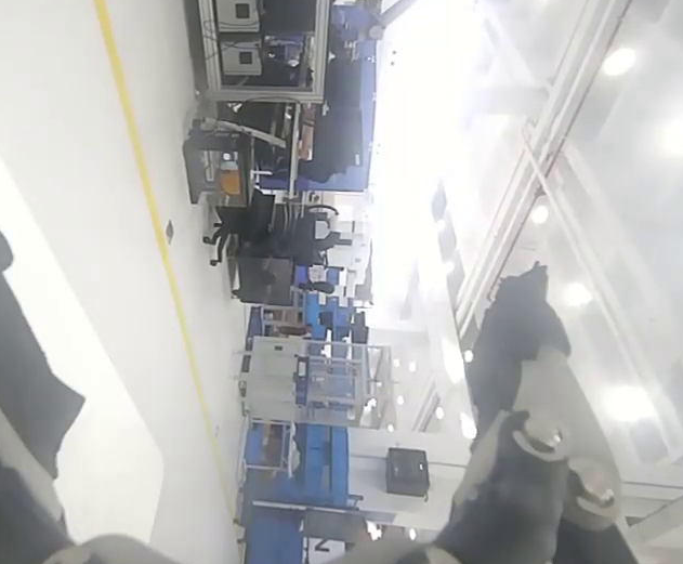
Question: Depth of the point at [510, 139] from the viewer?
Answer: 6.41 m.

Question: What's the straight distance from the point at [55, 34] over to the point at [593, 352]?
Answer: 5.60 m.

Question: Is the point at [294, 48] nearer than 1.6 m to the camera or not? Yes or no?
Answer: No.

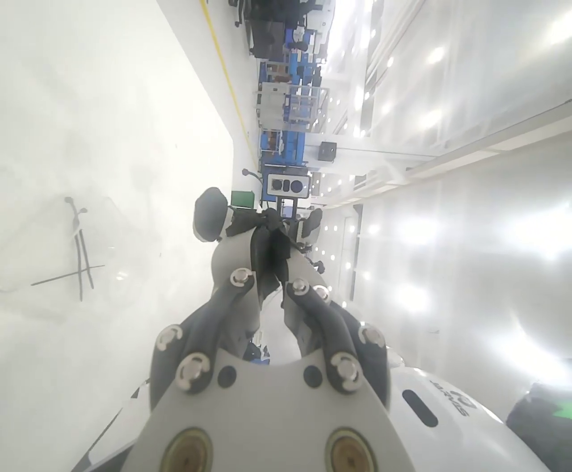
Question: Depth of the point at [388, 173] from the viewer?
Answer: 4.99 m.

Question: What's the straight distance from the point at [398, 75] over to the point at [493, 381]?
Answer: 6.28 m.

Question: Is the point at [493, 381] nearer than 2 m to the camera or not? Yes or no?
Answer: No.

